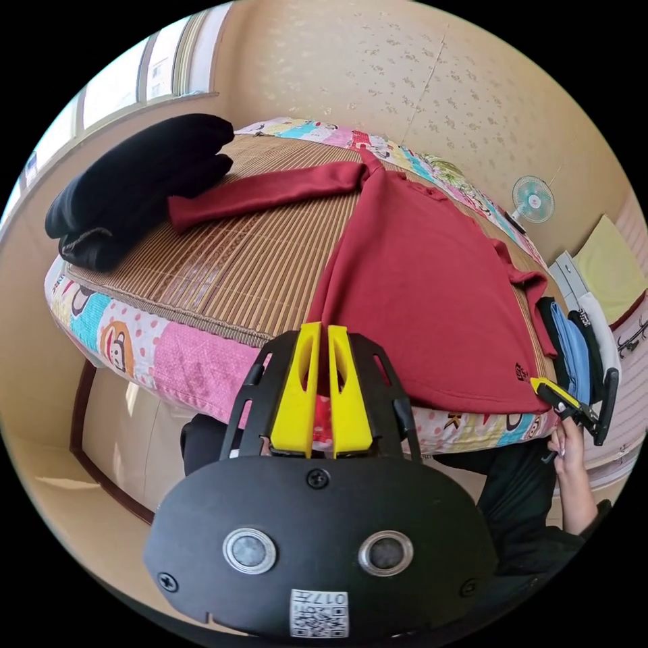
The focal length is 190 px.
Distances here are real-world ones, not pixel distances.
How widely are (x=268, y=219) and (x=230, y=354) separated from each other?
0.249 metres

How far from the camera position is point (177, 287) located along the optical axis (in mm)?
203

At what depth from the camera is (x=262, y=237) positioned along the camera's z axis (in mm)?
272

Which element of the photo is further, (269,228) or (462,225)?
(462,225)

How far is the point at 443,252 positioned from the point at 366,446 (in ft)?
1.434

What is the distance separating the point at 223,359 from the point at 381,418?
0.549 ft

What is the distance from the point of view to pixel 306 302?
0.764 feet

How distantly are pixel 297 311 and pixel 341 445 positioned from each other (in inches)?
7.10

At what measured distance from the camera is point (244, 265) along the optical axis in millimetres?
241

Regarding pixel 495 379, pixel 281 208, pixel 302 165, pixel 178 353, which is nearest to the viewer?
pixel 178 353

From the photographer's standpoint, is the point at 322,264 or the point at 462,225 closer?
the point at 322,264

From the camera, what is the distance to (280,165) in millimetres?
425

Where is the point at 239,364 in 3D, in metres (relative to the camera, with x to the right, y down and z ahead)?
(-0.089, 0.036, 0.180)

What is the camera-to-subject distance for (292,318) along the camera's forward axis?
0.220 m

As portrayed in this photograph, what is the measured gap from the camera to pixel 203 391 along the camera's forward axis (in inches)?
6.83

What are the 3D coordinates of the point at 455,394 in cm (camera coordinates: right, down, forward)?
(15.9, 8.1, 19.9)

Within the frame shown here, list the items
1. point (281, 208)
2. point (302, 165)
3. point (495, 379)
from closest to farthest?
point (495, 379) → point (281, 208) → point (302, 165)

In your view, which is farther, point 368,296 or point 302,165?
point 302,165

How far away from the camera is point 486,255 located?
445mm

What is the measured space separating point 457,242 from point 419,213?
13.0 cm

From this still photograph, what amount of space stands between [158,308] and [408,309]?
0.330 metres

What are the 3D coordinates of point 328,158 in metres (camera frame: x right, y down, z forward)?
(0.002, -0.611, 0.520)

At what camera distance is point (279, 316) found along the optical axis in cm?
21.8
